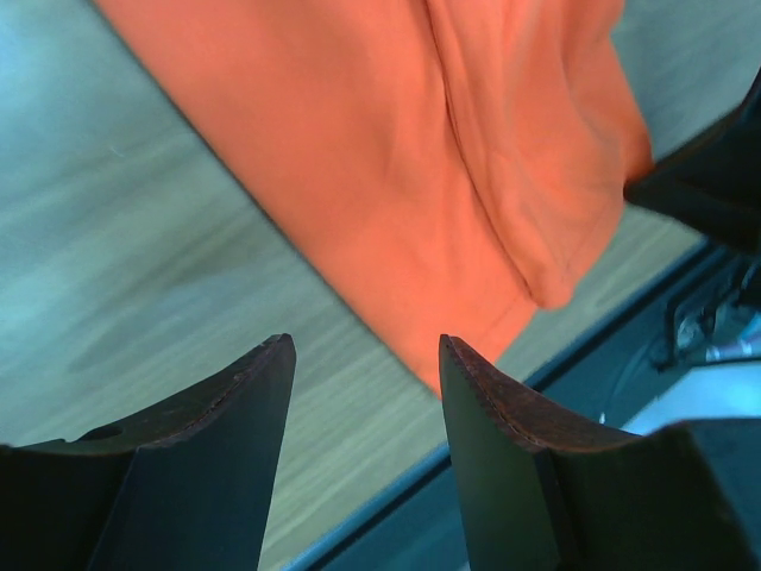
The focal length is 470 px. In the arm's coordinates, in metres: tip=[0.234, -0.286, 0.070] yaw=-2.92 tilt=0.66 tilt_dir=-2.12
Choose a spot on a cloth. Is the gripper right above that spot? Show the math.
Cloth: pixel (392, 155)
Where the gripper would land: (305, 280)
Gap right in the image ≈ 0.040 m
Gap up in the image ≈ 0.047 m
Image right, in the arm's axes = (cos(yaw), sin(yaw)) = (cos(-2.92), sin(-2.92)) = (-0.976, -0.220)
Image up, in the arm's axes = (-sin(yaw), cos(yaw)) = (0.220, -0.976)
Move = gap right × image right + gap up × image up = 0.040 × (-0.976, -0.220) + 0.047 × (0.220, -0.976) = (-0.029, -0.055) m
Goal = tip + move = (0.234, -0.286) + (-0.029, -0.055) = (0.205, -0.341) m
Distance to move = √((-0.029)² + (-0.055)²) = 0.062 m
Lined up (within 0.02 m)? 0.062 ≥ 0.02, so no
